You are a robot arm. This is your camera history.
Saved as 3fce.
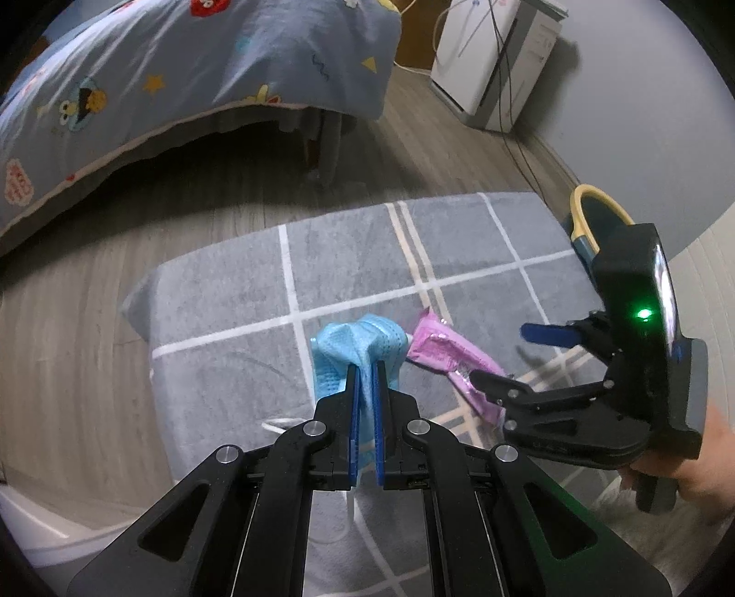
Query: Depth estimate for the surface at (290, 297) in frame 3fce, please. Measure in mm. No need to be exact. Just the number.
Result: 238
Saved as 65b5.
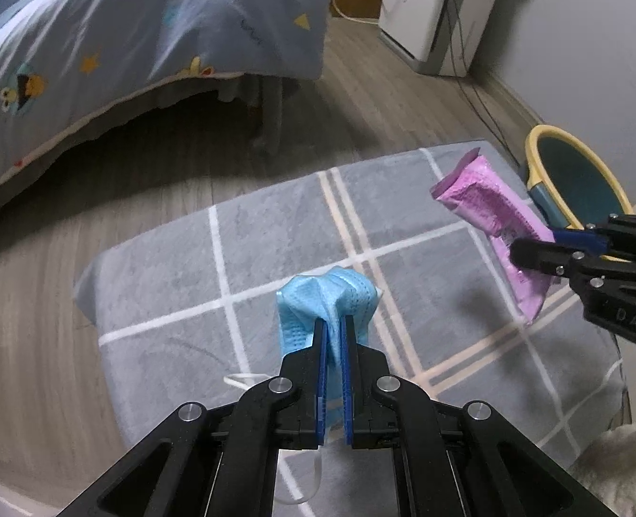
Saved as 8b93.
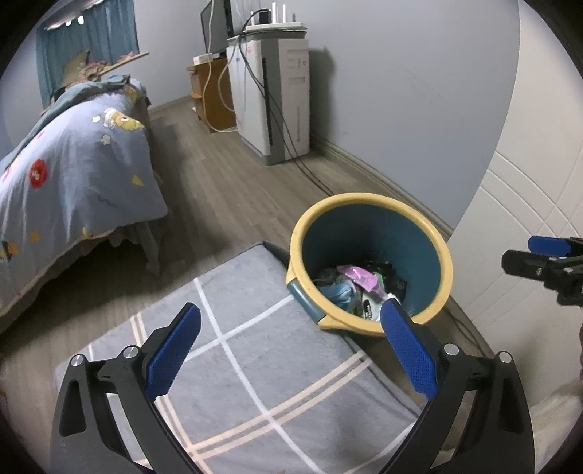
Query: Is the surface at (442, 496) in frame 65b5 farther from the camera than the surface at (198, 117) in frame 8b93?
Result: Nope
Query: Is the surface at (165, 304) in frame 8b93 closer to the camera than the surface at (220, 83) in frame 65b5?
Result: Yep
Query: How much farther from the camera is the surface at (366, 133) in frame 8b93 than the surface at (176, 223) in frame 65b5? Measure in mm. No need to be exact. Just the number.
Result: 474
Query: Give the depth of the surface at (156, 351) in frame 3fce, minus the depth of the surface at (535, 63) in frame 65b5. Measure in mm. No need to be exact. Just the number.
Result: -380
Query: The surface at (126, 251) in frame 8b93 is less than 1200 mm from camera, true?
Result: Yep
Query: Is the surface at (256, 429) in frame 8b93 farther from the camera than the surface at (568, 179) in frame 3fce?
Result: Nope
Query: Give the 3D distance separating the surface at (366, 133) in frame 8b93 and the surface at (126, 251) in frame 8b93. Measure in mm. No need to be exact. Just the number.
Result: 1000
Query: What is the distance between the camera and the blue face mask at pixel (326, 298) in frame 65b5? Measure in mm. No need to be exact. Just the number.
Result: 116
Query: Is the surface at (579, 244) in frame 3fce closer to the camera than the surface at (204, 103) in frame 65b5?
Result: Yep
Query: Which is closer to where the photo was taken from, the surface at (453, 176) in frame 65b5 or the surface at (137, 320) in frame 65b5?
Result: surface at (453, 176) in frame 65b5
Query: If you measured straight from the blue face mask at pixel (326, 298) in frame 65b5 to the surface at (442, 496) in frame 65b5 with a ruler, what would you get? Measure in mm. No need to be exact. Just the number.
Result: 86
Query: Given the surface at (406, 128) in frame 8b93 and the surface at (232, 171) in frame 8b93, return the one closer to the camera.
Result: surface at (406, 128) in frame 8b93
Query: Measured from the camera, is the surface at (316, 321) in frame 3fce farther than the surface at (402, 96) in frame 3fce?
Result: Nope
